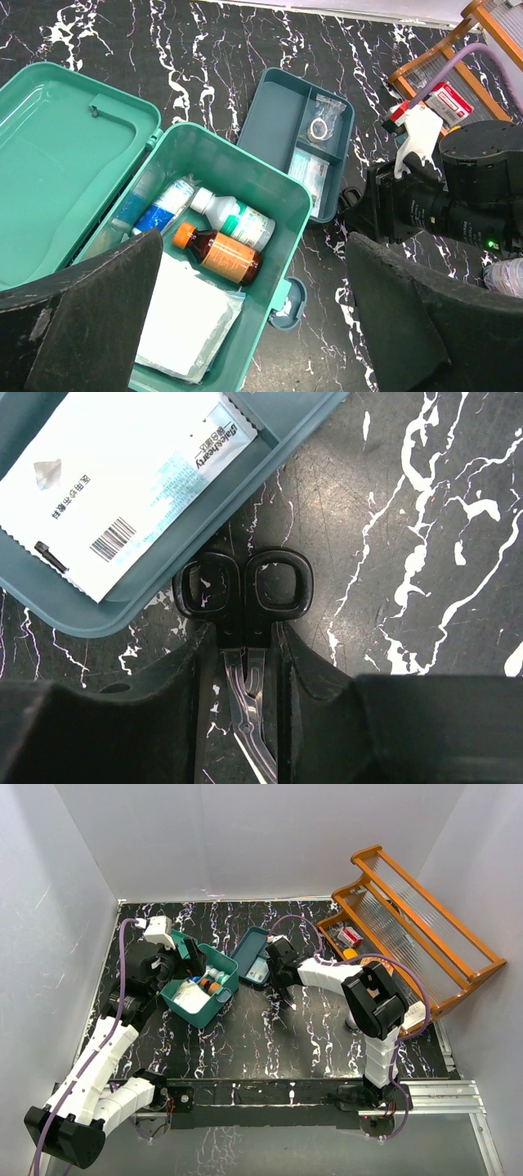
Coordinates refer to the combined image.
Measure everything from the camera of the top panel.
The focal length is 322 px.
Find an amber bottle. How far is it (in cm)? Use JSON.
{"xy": [220, 254], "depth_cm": 34.9}
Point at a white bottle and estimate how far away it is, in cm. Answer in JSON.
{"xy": [235, 222], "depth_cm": 36.7}
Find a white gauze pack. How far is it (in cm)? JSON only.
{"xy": [184, 320], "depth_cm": 29.6}
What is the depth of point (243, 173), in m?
0.338
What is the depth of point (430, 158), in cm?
34.8
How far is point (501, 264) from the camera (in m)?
0.490
